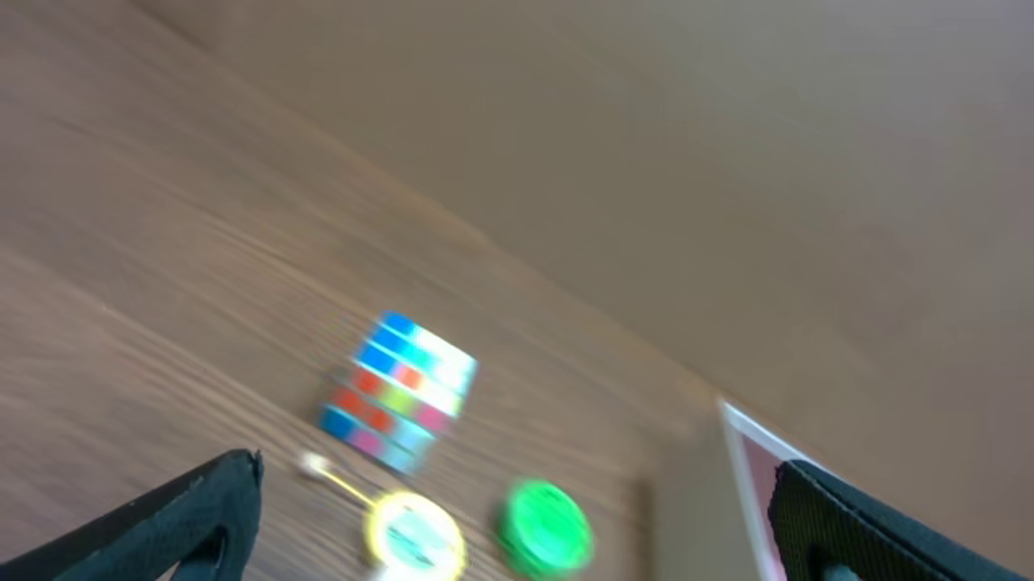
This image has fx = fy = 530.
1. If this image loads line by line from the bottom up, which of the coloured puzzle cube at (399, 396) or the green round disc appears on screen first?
the green round disc
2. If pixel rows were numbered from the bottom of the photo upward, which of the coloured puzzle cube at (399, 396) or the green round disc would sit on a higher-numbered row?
the coloured puzzle cube
